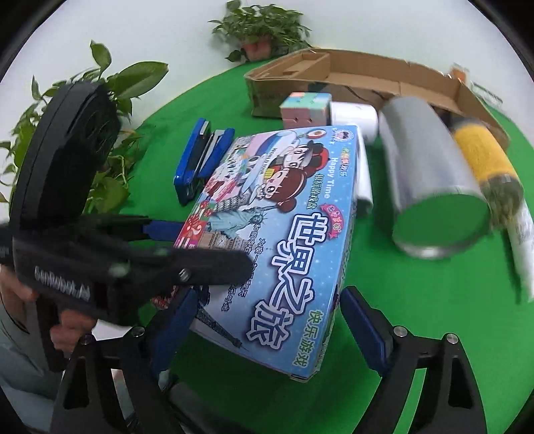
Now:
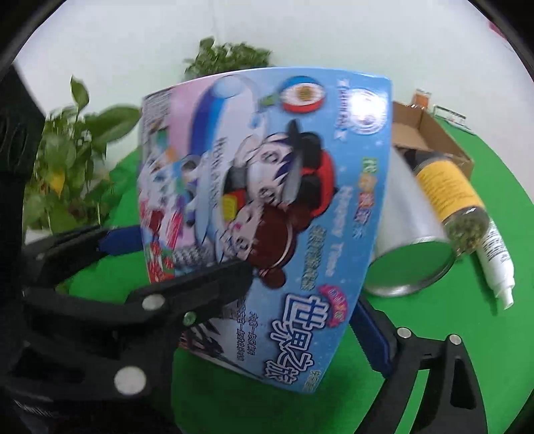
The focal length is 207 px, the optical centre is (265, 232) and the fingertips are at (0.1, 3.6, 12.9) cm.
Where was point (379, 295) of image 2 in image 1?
[408, 254]
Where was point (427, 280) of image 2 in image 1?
[458, 246]
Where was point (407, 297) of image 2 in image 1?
[435, 263]
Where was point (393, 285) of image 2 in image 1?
[423, 245]
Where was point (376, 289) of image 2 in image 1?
[405, 246]
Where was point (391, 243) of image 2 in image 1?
[423, 189]
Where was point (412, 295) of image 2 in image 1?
[440, 262]
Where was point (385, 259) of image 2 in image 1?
[418, 209]
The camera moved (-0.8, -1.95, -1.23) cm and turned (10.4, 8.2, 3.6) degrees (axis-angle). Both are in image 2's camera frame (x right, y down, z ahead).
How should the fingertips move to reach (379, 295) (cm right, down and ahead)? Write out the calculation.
In image 1: (408, 254)
Lens distortion: too large to triangulate
Estimated depth ≈ 17.1 cm
Right of the camera ≈ 11.0 cm
Down from the camera ≈ 6.1 cm
From the fingertips = (right, down, depth) − fingertips = (11.0, 6.1, 17.1) − (0.1, 3.6, 12.9) = (10.9, 2.5, 4.2) cm
If I closed now, would that point be between the fingertips? no
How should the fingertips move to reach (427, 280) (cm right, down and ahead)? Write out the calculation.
In image 1: (458, 246)
Lens distortion: too large to triangulate
Estimated depth ≈ 14.3 cm
Right of the camera ≈ 14.8 cm
Down from the camera ≈ 4.4 cm
From the fingertips = (right, down, depth) − fingertips = (14.8, 4.4, 14.3) − (0.1, 3.6, 12.9) = (14.7, 0.8, 1.4) cm
If I closed now, would that point be between the fingertips? no
